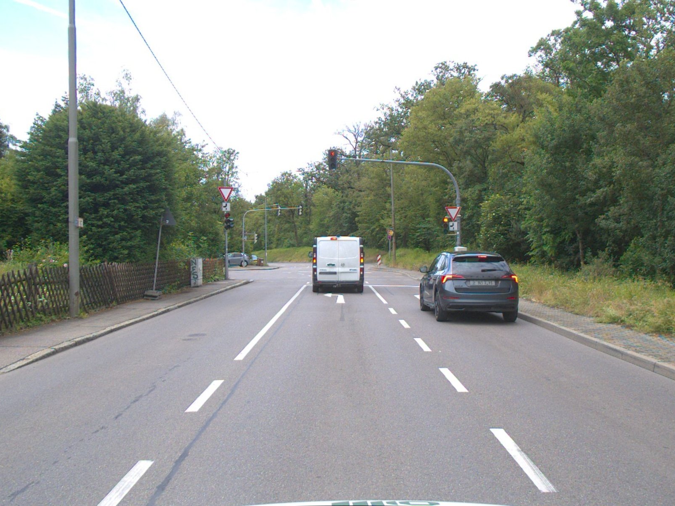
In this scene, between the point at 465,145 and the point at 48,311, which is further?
the point at 465,145

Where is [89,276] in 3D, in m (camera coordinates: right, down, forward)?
(-5.81, 0.52, 16.09)

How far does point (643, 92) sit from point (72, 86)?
64.1 ft

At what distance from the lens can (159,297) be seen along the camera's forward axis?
20.6 metres

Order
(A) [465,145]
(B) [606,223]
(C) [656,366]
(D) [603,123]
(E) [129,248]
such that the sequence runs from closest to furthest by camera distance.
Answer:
(C) [656,366], (E) [129,248], (D) [603,123], (B) [606,223], (A) [465,145]

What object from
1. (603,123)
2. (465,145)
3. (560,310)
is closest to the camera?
(560,310)

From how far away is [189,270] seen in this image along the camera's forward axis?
25.1 metres

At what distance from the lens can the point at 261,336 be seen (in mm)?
12175

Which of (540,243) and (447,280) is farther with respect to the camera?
(540,243)

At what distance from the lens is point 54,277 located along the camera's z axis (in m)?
14.0

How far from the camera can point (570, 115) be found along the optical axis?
96.8 feet

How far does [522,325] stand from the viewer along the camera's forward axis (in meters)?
14.3

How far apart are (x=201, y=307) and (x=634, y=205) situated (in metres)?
15.1

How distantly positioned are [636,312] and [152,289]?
14.3 meters

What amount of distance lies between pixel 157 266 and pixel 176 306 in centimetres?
327

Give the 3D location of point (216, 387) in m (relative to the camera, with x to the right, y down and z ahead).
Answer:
(-1.37, 1.45, 7.75)

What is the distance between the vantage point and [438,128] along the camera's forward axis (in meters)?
50.5

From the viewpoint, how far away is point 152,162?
21.3 m

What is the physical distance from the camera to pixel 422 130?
4998cm

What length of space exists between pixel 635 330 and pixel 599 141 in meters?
18.7

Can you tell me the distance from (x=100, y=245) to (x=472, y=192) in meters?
27.7

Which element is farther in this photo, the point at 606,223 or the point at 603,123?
the point at 606,223

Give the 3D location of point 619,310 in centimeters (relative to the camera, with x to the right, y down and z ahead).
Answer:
(557, 108, 1337)
